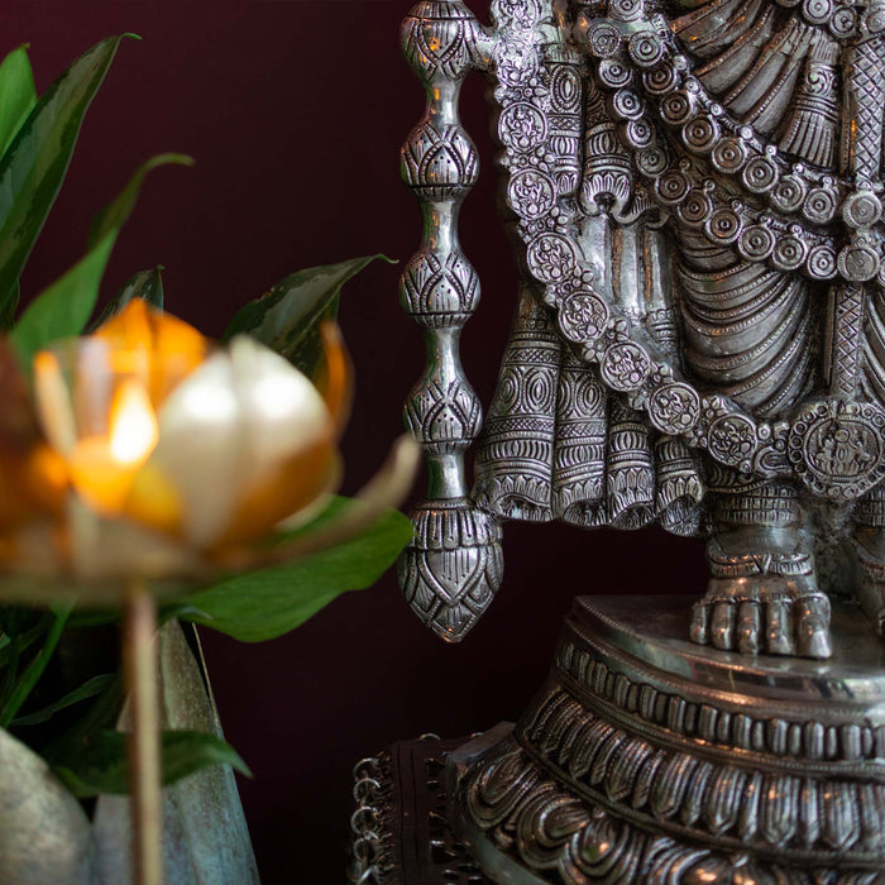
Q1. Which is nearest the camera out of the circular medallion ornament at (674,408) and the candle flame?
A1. The candle flame.

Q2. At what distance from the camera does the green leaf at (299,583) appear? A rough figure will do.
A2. 78 centimeters.

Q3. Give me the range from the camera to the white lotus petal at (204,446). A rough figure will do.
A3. 59 centimeters.

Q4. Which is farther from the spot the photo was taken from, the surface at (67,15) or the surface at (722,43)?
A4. The surface at (67,15).

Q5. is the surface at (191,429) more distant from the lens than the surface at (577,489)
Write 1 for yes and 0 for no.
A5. 0

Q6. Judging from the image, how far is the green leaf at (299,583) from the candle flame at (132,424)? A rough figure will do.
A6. 19 centimeters.

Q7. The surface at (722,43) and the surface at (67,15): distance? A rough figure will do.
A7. 38 centimeters.

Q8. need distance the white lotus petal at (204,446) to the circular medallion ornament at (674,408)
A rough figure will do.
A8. 36 centimeters.

